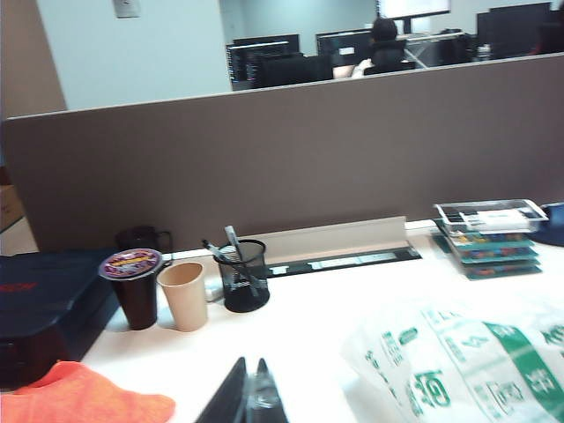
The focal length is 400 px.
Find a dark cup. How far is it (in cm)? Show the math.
Pixel: (132, 269)
Endpoints: (122, 251), (156, 310)
Size in pixels = √((156 - 122)² + (310 - 251)²) = 68 px
Physical size ≈ 11.2 cm
Distance from the camera = focal length · physical size / size in pixels = 400 · 11.2 / 68 = 65.9 cm
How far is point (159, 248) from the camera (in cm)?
84.5
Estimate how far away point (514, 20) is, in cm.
396.7
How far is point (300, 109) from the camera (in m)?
0.777
